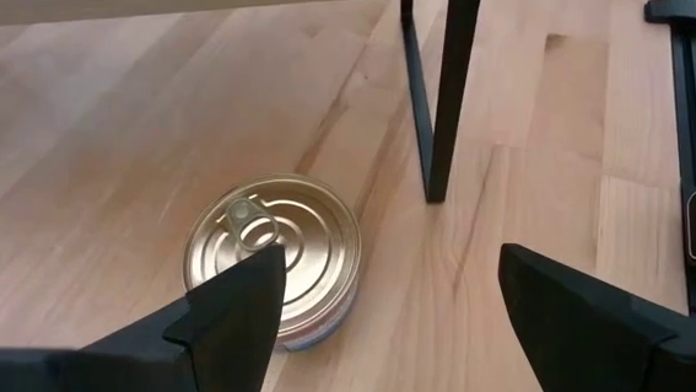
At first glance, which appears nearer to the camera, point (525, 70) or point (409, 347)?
point (409, 347)

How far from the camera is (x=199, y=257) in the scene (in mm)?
197

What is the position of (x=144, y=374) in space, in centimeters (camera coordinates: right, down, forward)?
(-2.5, 2.2, 4.9)

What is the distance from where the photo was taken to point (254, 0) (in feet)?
0.470

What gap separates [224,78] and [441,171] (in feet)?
0.693

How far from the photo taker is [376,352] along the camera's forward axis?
0.206m

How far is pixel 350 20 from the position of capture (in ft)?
1.215

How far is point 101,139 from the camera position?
1.002 ft

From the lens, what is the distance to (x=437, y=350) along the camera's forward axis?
205mm

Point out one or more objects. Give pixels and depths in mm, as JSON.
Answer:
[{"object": "gold-topped can", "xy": [313, 257], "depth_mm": 194}, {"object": "shelf leg", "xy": [451, 94], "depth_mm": 176}]

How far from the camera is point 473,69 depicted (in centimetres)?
32.1

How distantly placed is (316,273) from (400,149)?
126 millimetres

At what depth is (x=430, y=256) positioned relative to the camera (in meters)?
0.234

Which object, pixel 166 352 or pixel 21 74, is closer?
pixel 166 352

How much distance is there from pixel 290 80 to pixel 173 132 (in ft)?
0.330

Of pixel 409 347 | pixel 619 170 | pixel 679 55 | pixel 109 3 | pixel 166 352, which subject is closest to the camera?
pixel 166 352

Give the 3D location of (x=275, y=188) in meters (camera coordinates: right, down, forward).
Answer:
(-0.039, -0.004, 0.215)

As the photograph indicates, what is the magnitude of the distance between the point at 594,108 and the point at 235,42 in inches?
11.99
